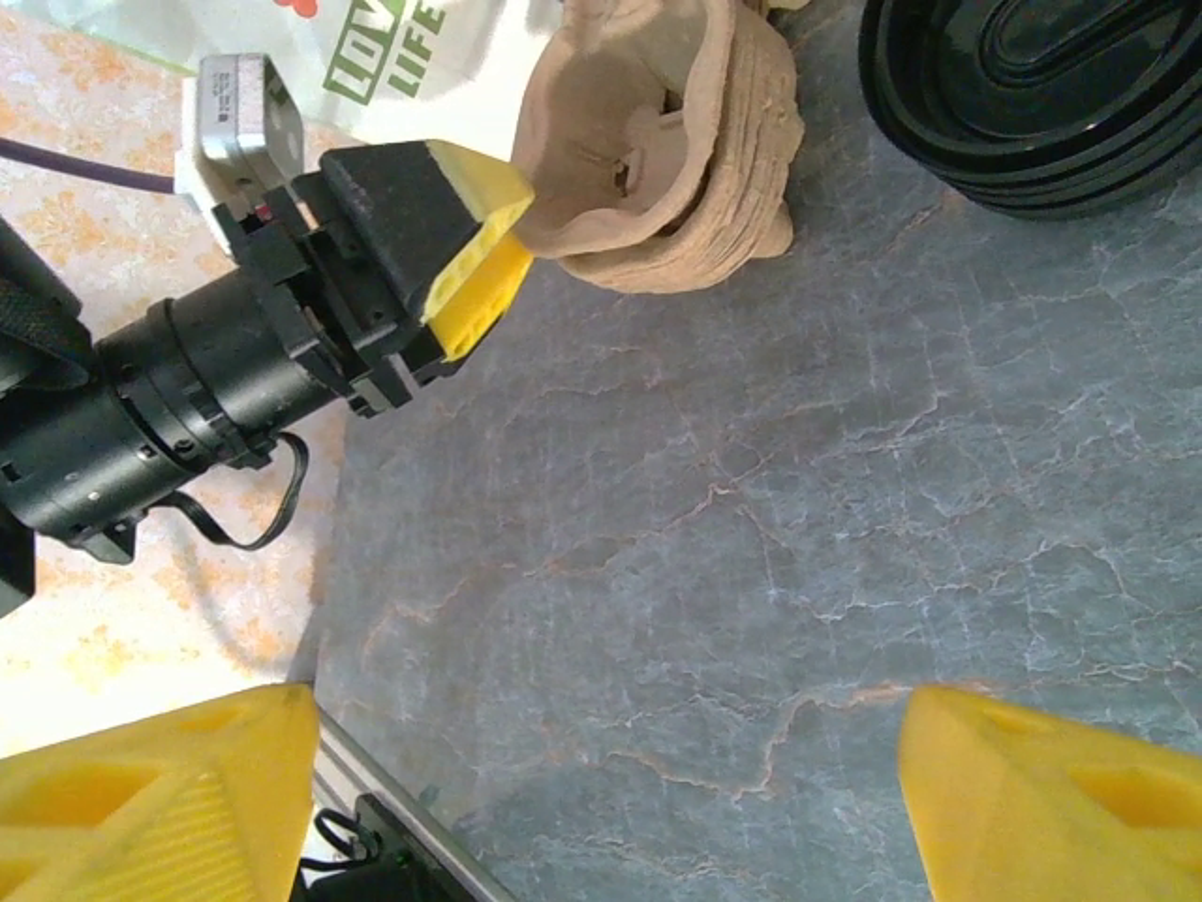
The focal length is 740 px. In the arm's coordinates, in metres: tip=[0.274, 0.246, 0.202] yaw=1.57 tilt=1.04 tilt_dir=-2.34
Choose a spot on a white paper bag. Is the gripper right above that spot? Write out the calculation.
White paper bag: at (385, 70)
Where the gripper would land: (1107, 644)
Offset right in the image ~ -0.252 m
Offset up in the image ~ 0.275 m
Image right, in the arm's axes = (cos(yaw), sin(yaw)) = (cos(1.57), sin(1.57)) = (0.001, 1.000)
Image up, in the arm's axes = (-sin(yaw), cos(yaw)) = (-1.000, 0.001)
Move = offset right * image right + offset up * image up = -0.252 * (0.001, 1.000) + 0.275 * (-1.000, 0.001) = (-0.275, -0.252) m
New position = tip + move = (0.274, 0.246) + (-0.275, -0.252) = (-0.001, -0.006) m
Length of the move = sqrt((-0.275)**2 + (-0.252)**2) = 0.373 m
Lined up (within 0.02 m)? 0.373 >= 0.02, so no
